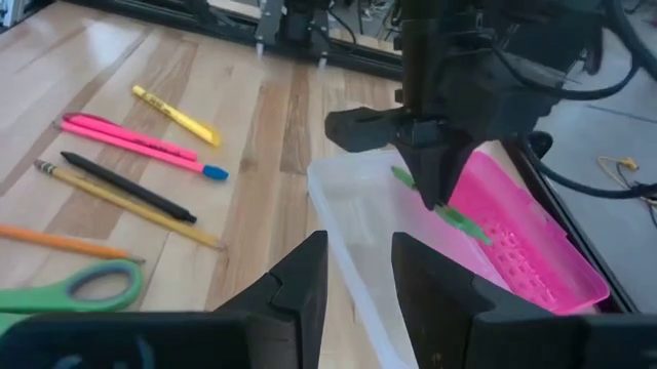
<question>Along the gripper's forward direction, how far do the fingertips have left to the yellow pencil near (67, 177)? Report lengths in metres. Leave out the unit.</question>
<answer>0.182</answer>
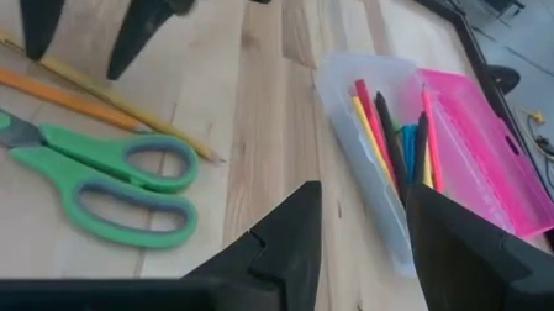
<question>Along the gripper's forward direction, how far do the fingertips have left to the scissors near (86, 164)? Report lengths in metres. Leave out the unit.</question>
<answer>0.110</answer>
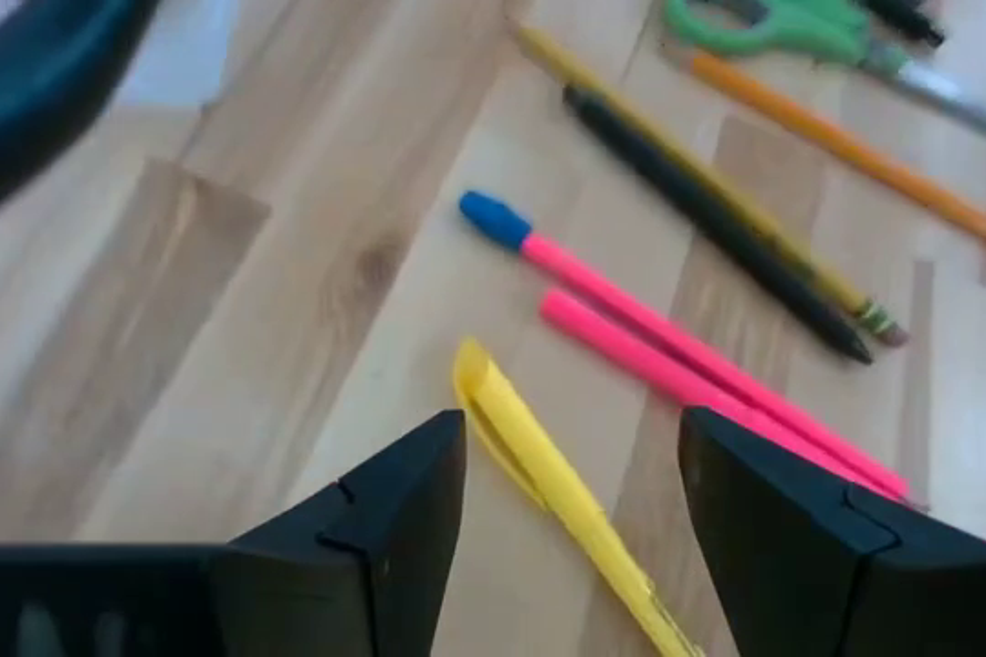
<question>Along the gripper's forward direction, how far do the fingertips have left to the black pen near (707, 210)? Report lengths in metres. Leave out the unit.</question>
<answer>0.115</answer>
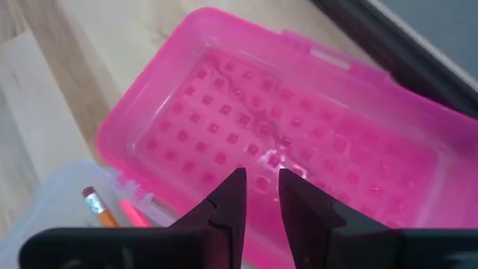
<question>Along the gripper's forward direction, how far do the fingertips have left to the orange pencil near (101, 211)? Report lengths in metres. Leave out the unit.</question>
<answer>0.040</answer>
